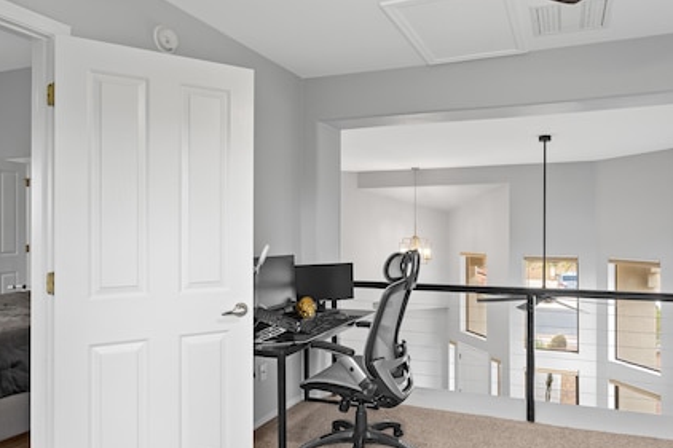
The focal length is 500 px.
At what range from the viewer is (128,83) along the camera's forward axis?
224 cm

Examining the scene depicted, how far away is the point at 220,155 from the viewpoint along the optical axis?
95.7 inches

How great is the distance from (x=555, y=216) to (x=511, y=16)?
5318mm

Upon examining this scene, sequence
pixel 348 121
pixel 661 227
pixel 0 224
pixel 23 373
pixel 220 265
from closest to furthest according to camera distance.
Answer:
pixel 220 265, pixel 23 373, pixel 348 121, pixel 0 224, pixel 661 227

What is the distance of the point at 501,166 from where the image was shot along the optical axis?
25.1ft

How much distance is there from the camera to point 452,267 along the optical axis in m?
9.87

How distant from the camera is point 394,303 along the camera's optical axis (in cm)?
256

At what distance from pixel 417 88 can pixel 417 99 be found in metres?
0.08

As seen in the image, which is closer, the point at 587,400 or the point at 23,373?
the point at 23,373

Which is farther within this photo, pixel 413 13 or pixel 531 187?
pixel 531 187

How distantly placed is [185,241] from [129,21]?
3.52 ft

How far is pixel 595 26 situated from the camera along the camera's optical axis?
2645 millimetres

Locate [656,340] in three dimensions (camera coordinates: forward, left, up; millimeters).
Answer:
(6033, -4226, -1538)

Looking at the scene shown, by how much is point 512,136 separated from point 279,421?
4388 millimetres

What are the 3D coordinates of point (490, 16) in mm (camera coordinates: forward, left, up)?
(2621, -840, 1120)

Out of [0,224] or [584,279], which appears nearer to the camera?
[0,224]

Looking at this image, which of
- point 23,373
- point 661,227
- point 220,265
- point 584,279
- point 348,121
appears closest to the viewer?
point 220,265

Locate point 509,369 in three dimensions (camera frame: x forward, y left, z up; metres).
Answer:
(7.39, -2.71, -2.26)

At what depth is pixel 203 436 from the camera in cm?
235

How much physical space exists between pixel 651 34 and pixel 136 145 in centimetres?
282

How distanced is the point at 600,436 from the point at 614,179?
4.82 m

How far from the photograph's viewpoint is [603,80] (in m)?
2.86

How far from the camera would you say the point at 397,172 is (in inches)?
329
